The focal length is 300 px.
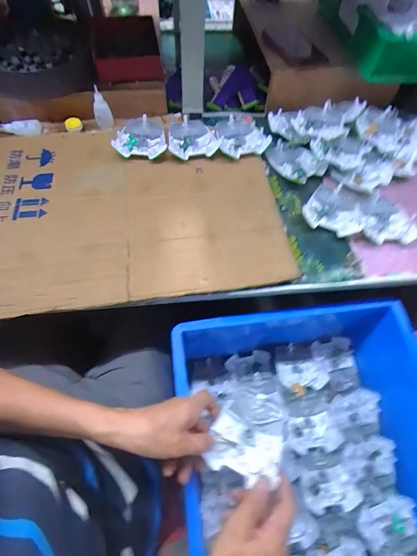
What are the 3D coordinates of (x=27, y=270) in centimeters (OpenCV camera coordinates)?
(-28.6, -1.1, 47.7)

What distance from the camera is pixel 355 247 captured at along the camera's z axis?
0.52m

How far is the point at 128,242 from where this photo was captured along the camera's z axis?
1.669 ft

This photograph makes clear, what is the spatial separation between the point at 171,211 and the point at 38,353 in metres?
0.36

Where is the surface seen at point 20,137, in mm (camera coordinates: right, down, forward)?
(-364, -271, 586)

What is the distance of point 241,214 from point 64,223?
0.30 metres

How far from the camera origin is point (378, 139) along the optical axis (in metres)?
0.61

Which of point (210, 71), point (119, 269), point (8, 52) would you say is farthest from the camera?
point (210, 71)

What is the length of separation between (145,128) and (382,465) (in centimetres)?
79.7

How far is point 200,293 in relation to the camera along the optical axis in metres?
0.47

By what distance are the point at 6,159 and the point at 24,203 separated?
11.6 cm

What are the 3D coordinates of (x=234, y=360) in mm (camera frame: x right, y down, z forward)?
(58, 188, 686)

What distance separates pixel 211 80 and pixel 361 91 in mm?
340

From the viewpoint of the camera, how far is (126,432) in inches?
13.52

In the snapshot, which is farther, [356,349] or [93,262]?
[356,349]

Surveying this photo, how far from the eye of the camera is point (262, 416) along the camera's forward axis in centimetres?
41.9

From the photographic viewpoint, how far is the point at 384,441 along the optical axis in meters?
0.58

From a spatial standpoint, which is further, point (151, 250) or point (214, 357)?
point (214, 357)

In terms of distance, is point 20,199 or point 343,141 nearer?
point 20,199

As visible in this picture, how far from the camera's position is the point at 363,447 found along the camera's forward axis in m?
0.58

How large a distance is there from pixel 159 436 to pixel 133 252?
0.920 ft

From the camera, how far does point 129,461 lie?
424 millimetres

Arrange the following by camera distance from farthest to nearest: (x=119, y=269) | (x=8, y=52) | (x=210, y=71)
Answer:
(x=210, y=71) > (x=8, y=52) > (x=119, y=269)
